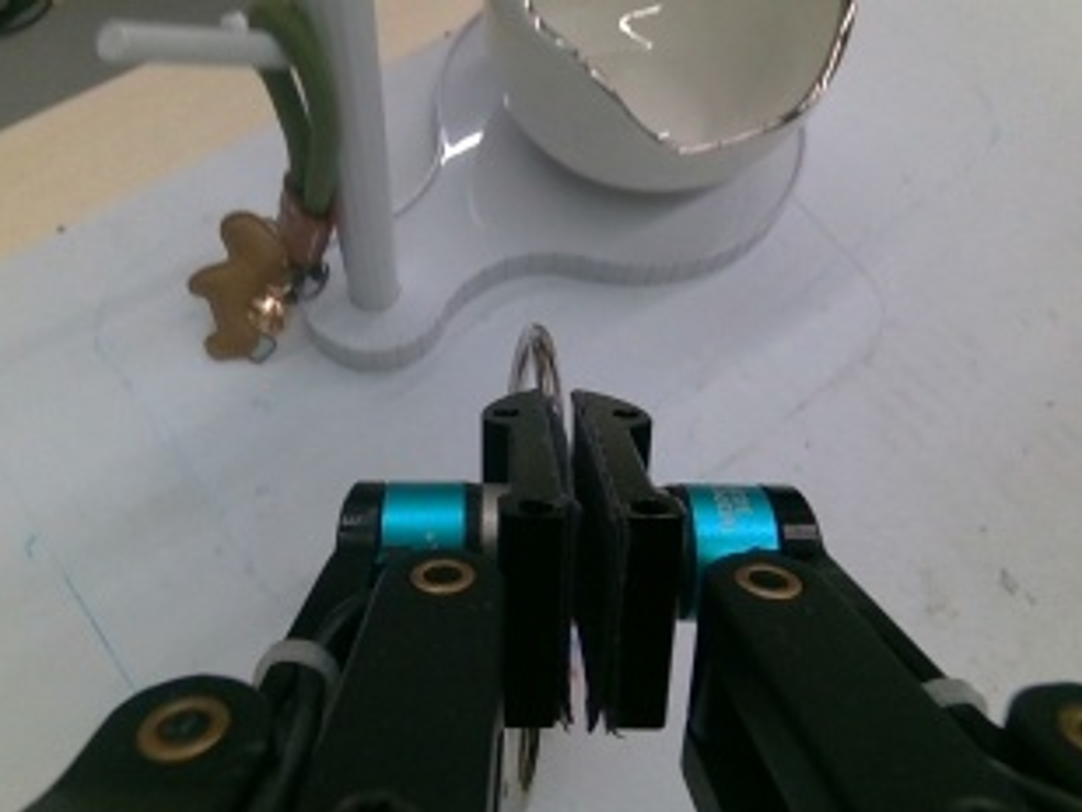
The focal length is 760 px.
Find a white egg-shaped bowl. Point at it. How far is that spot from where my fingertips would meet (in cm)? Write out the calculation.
Where the fingertips would meet: pixel (551, 470), depth ≈ 11.4 cm
White egg-shaped bowl: pixel (663, 89), depth ≈ 32.8 cm
Forward = object depth - fingertip depth = 32.8 - 11.4 = 21.4 cm
Right of the fingertips ≈ 6.7 cm
Down from the fingertips ≈ -15.1 cm
Distance = √(forward² + right² + down²) = √(21.4² + 6.7² + (-15.1)²) = 27.0 cm
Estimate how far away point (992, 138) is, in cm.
37.0
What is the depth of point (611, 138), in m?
0.271
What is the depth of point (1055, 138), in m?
0.373
